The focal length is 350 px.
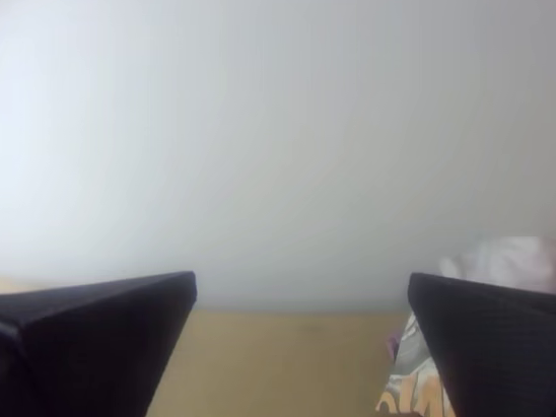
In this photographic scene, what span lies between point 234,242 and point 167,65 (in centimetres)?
37.7

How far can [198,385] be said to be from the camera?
41.9cm

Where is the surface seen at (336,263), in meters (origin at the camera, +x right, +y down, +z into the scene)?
(0.113, 0.108, 0.671)

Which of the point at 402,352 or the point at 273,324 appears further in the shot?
the point at 273,324

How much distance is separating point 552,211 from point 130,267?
95.4 cm

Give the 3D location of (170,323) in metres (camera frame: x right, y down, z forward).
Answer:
(-0.031, 0.033, 0.093)

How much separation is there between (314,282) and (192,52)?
51.1 cm

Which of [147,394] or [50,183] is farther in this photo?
[50,183]

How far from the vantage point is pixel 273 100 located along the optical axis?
604 millimetres

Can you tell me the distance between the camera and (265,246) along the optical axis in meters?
0.68

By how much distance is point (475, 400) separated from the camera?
2.57 inches

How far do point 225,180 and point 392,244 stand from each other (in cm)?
34.1

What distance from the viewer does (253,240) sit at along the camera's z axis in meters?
0.69

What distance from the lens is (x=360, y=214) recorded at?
637mm

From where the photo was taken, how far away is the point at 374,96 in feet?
1.88

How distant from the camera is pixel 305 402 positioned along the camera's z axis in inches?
14.97

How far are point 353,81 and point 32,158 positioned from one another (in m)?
0.80

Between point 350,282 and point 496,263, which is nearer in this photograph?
point 496,263

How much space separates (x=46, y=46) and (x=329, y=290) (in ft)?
2.90

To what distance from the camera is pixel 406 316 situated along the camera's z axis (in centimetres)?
52.8

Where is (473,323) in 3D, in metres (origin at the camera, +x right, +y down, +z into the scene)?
(0.045, 0.028, 0.070)

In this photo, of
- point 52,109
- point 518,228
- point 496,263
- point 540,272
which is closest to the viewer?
point 540,272

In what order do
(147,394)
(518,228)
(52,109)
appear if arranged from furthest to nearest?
(52,109) → (518,228) → (147,394)
